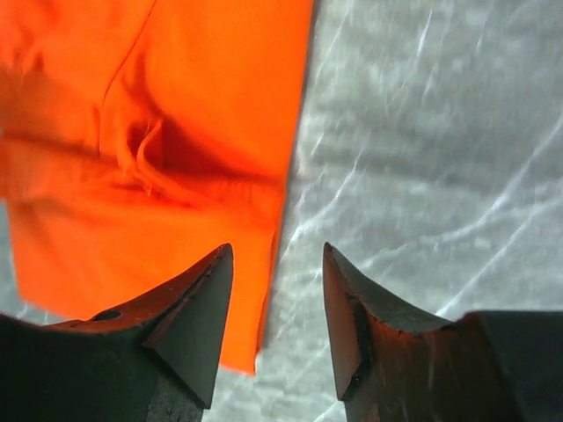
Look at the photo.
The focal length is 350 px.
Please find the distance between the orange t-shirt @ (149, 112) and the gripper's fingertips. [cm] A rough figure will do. 11
